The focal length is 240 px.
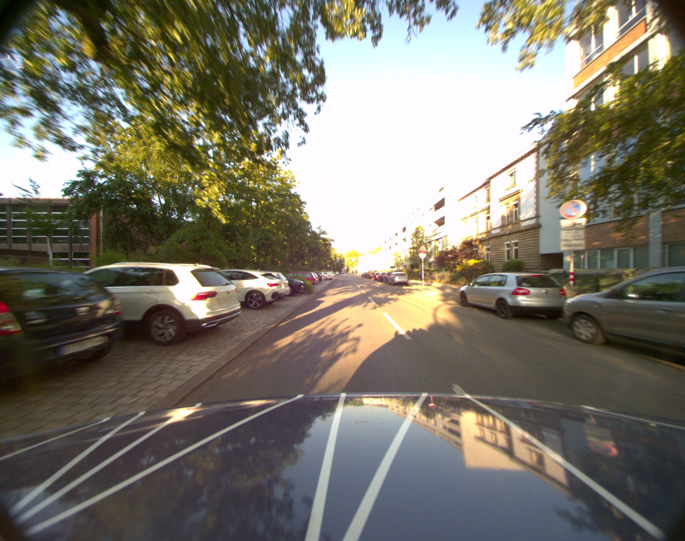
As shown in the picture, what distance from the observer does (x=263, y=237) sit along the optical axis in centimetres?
2258

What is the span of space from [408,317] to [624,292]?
4968 mm

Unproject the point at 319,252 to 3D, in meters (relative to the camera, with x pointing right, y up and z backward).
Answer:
(-4.34, 3.69, -42.19)

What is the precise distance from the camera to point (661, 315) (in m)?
3.78

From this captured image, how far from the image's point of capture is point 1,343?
8.19ft

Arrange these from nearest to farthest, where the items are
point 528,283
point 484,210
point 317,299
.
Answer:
point 528,283 → point 317,299 → point 484,210

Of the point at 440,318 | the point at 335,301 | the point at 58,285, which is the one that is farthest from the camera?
the point at 335,301

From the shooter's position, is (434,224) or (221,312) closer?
(221,312)

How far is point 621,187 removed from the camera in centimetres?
769

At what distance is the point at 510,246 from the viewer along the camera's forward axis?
2495cm

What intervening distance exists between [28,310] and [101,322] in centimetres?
72

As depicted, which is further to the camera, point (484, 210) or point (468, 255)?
point (484, 210)

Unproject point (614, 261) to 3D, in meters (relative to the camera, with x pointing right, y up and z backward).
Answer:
(15.39, 0.63, -13.68)

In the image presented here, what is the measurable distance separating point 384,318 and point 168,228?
2375 centimetres

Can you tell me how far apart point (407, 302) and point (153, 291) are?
10.0 meters

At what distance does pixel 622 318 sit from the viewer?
4290mm

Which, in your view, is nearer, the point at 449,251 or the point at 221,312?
the point at 221,312

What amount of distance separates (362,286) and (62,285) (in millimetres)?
21460

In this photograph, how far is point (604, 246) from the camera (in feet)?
46.2

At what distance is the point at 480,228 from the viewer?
1192 inches

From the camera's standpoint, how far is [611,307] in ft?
14.7

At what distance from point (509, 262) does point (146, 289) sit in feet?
83.8

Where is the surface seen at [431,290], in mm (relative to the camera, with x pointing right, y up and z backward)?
(7165, -1429, -19594)
